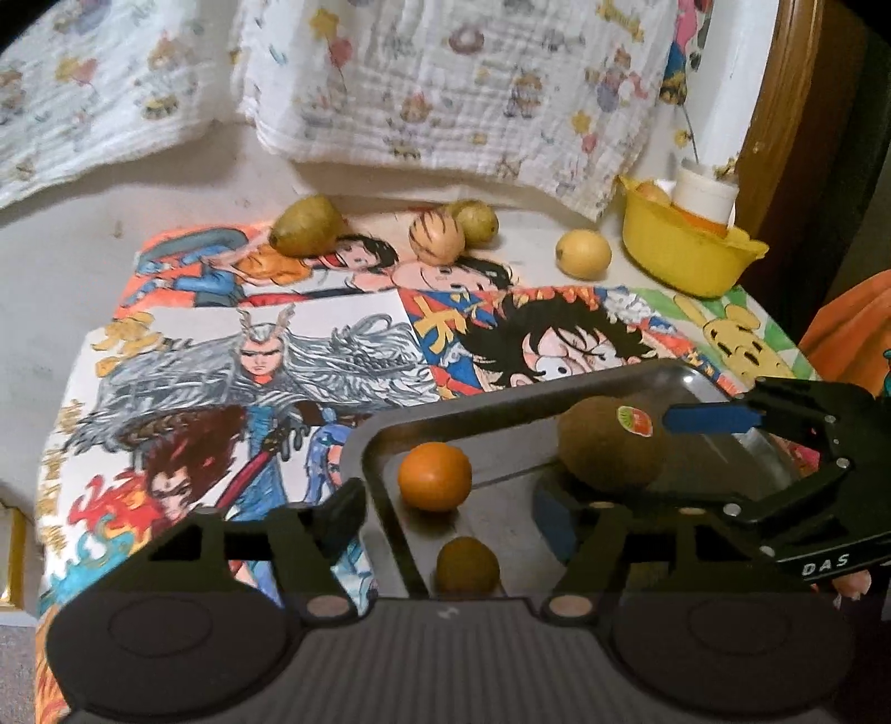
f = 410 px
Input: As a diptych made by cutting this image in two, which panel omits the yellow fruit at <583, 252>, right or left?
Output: left
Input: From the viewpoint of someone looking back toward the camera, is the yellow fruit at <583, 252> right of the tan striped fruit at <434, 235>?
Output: no
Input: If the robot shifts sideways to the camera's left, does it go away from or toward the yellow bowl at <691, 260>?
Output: away from
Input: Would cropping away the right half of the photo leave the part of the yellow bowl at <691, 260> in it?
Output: no
